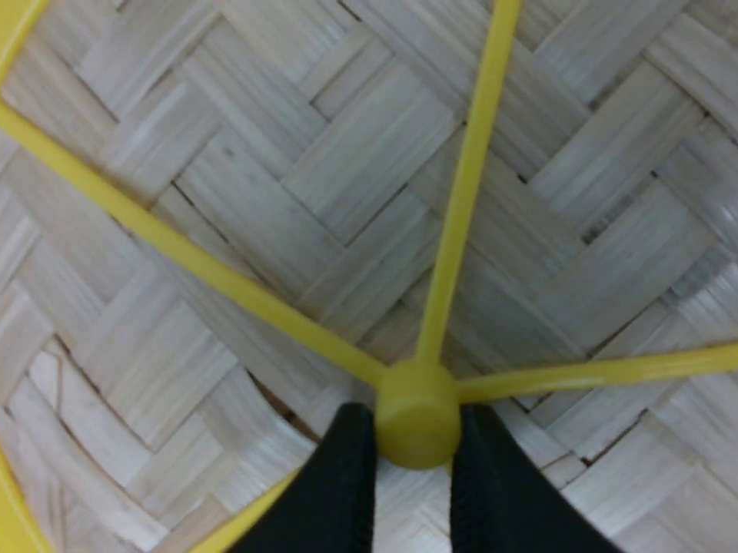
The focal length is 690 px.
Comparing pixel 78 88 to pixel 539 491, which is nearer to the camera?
pixel 539 491

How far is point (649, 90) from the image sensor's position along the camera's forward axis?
4.28 inches

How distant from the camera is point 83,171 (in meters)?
0.127

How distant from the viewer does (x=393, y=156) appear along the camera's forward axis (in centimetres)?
11.6

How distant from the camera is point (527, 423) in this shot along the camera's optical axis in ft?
0.392

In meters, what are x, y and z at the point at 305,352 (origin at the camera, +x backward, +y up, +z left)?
(-0.123, -0.014, 0.011)

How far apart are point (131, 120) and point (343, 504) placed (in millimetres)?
79

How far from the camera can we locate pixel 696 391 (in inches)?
4.58

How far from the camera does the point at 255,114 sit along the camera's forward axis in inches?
4.68

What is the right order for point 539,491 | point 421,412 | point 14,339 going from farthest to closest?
point 14,339
point 421,412
point 539,491

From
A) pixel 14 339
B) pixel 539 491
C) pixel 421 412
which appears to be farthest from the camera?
pixel 14 339

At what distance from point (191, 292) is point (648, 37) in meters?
0.088

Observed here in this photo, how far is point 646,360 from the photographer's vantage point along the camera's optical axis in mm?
114

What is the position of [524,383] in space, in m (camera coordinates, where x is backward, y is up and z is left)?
(-0.117, -0.018, -0.026)

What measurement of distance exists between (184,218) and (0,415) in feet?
0.195

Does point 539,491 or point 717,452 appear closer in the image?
point 539,491

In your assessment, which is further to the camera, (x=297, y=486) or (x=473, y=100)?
(x=473, y=100)

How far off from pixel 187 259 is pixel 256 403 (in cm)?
2.9

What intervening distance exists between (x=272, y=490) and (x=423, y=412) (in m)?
0.038

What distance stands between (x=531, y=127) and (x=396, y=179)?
0.077ft

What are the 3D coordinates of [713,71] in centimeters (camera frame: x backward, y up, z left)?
(-10.7, 3.2, -5.4)

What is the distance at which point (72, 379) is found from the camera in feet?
0.449

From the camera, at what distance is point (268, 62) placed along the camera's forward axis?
0.384 ft
